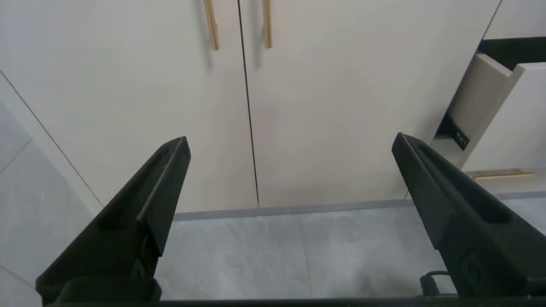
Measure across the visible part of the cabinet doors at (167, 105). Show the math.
True size ≈ 37.6 cm
Opposite edges: (28, 105), (246, 105)
Size in pixels = 246 − 28 = 218 px
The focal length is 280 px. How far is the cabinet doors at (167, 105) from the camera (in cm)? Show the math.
Depth = focal length × true size ÷ size in pixels = 280 × 37.6 ÷ 218 = 48.3 cm
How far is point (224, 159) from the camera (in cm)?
60.0
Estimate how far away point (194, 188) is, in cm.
65.6
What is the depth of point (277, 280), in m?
0.700
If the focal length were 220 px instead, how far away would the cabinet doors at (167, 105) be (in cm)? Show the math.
Depth = focal length × true size ÷ size in pixels = 220 × 37.6 ÷ 218 = 37.9 cm
